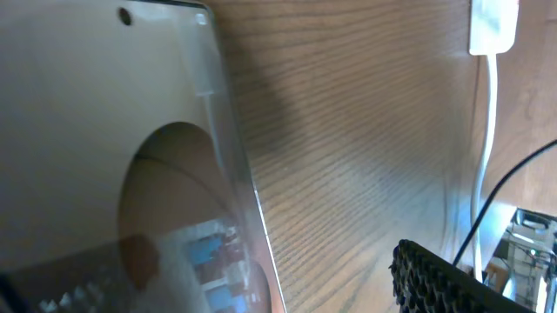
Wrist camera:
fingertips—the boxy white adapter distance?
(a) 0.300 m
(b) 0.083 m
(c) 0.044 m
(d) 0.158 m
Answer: a
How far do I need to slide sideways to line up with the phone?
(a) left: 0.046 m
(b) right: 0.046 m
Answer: a
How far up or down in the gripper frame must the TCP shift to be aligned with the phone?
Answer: Up: 0.011 m
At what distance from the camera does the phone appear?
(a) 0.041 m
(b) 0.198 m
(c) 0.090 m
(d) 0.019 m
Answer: c
